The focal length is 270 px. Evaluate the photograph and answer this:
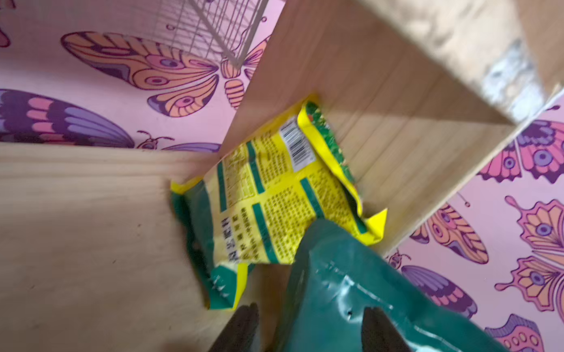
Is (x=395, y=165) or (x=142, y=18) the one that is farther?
(x=142, y=18)

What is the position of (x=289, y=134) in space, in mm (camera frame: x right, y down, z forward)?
(6, -29, 197)

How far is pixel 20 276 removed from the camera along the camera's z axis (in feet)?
0.541

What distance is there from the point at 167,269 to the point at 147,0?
29.0cm

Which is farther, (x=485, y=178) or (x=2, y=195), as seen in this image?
(x=485, y=178)

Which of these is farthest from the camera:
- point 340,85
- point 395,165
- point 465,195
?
point 465,195

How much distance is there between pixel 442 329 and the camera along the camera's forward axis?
0.154 m

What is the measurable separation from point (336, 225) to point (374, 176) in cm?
3.8

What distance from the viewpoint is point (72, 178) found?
216 mm

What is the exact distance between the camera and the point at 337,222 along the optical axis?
0.571 feet

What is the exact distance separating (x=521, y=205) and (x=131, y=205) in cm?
56.2

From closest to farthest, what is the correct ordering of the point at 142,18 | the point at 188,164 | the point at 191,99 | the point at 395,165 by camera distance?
the point at 395,165 → the point at 188,164 → the point at 142,18 → the point at 191,99

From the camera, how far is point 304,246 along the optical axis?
17.5cm

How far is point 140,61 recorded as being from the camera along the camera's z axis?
370mm

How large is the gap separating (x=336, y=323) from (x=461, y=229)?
1.483 ft

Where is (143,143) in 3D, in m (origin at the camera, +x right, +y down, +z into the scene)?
(-0.216, -0.050, 0.459)

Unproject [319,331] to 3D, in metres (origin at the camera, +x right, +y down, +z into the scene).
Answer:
(0.023, 0.087, 0.164)

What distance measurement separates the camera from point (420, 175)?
0.493ft

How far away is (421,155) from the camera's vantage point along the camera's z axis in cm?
14.8

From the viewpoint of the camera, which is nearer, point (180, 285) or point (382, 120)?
point (382, 120)

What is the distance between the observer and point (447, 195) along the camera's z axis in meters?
0.143

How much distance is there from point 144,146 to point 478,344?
1.561ft

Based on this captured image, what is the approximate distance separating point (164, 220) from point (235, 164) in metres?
0.071
